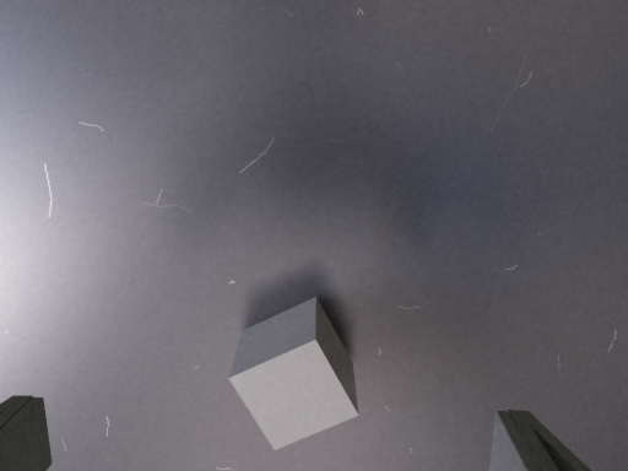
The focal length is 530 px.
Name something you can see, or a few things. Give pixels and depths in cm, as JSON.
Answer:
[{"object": "block", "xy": [294, 374], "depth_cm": 13.1}]

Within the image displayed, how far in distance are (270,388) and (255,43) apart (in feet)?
0.28

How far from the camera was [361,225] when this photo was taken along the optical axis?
0.473ft

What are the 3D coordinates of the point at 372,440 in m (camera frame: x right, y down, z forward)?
(0.018, 0.065, 0.166)

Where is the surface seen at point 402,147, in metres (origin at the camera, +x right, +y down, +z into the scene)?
(0.023, -0.023, 0.137)

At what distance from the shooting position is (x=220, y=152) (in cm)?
13.8

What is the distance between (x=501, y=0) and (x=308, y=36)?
0.05 meters

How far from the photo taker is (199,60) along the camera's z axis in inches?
5.16

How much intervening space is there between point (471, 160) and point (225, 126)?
2.54 inches

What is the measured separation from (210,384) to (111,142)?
0.08m

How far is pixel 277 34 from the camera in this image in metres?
0.13

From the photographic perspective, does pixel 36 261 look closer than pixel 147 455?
Yes

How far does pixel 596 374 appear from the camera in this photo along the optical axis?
158mm

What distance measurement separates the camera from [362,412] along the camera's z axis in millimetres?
163

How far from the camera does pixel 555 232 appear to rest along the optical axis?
0.14 metres

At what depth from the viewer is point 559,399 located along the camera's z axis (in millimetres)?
161

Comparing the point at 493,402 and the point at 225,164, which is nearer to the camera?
the point at 225,164
